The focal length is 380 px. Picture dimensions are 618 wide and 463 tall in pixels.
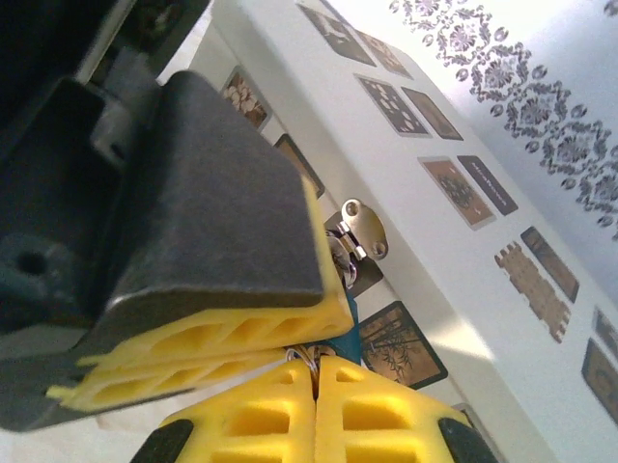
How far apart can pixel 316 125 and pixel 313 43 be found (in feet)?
0.192

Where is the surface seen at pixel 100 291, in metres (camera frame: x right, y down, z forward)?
(-0.024, 0.006, 0.043)

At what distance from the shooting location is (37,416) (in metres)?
0.060

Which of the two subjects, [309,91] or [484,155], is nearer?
[309,91]

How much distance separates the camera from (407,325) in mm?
119

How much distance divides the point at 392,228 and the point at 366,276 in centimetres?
1.9

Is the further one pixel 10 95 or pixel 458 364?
pixel 458 364

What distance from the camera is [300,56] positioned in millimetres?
151

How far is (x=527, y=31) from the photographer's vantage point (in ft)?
1.321

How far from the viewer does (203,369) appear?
77mm

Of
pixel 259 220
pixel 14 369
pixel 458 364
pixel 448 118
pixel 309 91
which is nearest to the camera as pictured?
pixel 14 369

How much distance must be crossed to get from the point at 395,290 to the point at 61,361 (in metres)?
0.092

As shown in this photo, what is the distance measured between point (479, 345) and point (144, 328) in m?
0.093

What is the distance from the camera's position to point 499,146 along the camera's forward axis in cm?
46.3

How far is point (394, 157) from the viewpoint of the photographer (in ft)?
0.491

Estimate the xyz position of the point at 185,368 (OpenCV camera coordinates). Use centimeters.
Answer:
(-2.3, 2.5, 7.1)

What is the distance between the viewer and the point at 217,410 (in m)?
0.067
